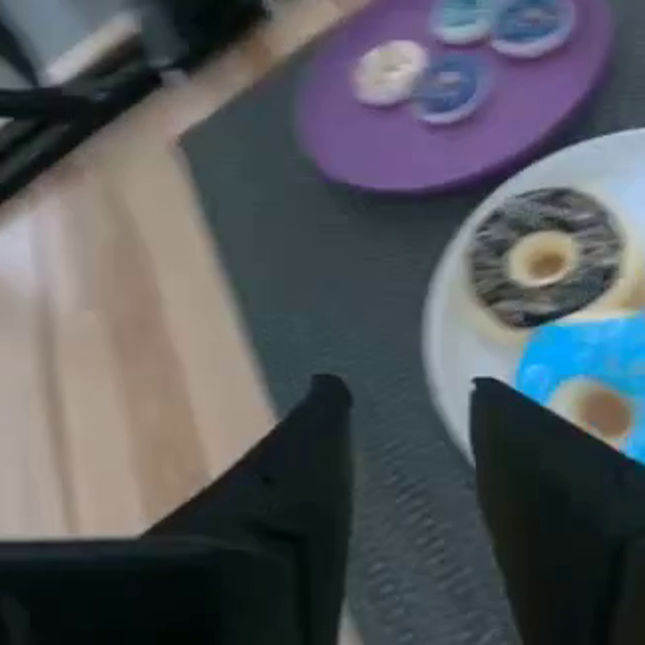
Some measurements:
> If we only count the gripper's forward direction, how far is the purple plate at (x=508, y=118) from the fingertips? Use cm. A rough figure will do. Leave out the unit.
29
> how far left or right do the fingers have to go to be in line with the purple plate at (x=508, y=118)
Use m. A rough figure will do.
0.08 to the right
